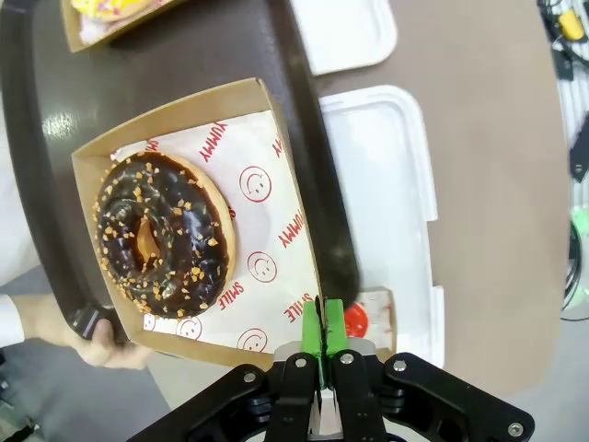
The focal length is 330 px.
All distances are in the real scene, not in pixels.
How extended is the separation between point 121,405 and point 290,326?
106.04 inches

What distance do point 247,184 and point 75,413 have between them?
3.422 m

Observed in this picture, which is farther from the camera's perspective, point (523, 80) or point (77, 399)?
point (77, 399)

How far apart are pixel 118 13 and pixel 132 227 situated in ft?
0.561

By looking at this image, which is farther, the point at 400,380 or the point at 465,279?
the point at 465,279

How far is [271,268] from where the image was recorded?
0.166 meters

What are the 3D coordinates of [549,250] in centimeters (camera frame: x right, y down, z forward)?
(41.1, 3.9, 42.4)

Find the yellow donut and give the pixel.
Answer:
(109, 8)

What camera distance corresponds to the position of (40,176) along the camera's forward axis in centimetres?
26.7

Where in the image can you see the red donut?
(356,319)

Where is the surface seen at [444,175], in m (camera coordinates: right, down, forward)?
(0.203, -0.068, 0.418)

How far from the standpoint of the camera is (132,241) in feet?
0.518

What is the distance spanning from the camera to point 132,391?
200.7cm

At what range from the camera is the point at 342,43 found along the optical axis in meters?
0.378

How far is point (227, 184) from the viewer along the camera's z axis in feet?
0.528

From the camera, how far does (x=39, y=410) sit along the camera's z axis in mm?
2467

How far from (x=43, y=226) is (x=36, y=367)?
3157mm

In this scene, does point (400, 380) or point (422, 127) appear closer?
point (400, 380)

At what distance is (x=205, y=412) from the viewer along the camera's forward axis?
8.3 centimetres
